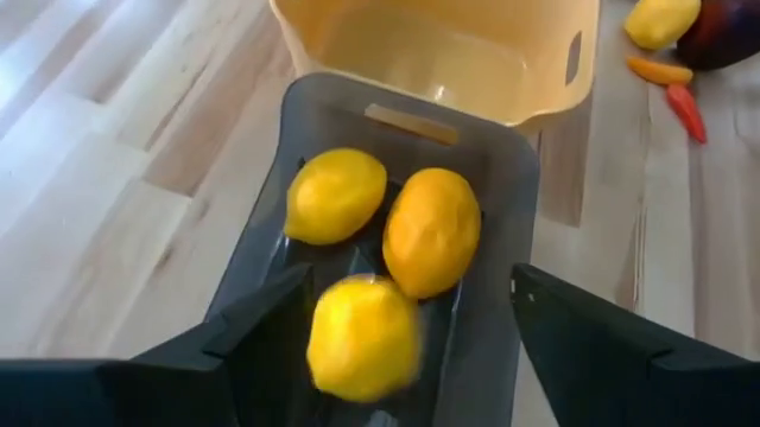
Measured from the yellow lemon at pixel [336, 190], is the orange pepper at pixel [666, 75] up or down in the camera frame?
up

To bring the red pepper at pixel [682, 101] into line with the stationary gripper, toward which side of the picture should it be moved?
left

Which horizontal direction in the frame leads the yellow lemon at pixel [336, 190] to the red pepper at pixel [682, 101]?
right

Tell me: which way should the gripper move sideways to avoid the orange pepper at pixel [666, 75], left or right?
left

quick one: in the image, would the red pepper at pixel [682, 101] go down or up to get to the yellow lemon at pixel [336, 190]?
down

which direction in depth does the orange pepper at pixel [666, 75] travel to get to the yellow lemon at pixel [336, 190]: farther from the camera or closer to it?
closer

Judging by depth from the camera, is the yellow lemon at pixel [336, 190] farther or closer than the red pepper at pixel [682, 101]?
closer

